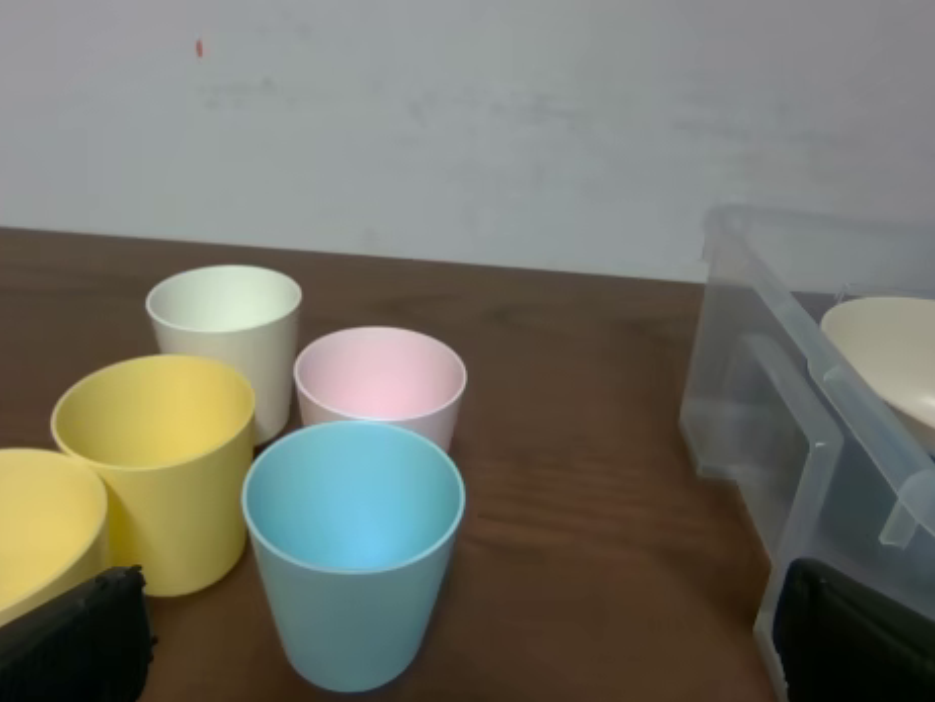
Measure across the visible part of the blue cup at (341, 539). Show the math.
Real size ≈ 10.0 cm
Edges: (301, 675), (376, 422)
Size in the image = √((376 - 301)² + (675 - 422)²) = 264 px
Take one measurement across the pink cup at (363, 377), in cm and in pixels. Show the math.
Real size ≈ 7.6 cm
Edges: (296, 366), (460, 395)
Size in the image = √((460 - 296)² + (395 - 366)²) = 167 px
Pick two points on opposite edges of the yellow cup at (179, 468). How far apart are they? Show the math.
Real size ≈ 10.1 cm
Edges: (127, 361), (228, 568)
Size in the image = √((228 - 127)² + (568 - 361)²) = 230 px
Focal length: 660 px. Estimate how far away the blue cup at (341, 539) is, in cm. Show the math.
Depth = focal length × real size / size in the image = 660 × 10.0 / 264 = 25.0 cm
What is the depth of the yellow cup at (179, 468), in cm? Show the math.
Depth = focal length × real size / size in the image = 660 × 10.1 / 230 = 29.0 cm
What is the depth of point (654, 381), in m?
0.468
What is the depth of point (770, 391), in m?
0.302
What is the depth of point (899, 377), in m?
0.384
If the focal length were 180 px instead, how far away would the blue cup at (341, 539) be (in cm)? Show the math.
Depth = focal length × real size / size in the image = 180 × 10.0 / 264 = 6.8 cm
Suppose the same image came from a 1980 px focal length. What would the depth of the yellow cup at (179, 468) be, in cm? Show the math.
Depth = focal length × real size / size in the image = 1980 × 10.1 / 230 = 86.9 cm
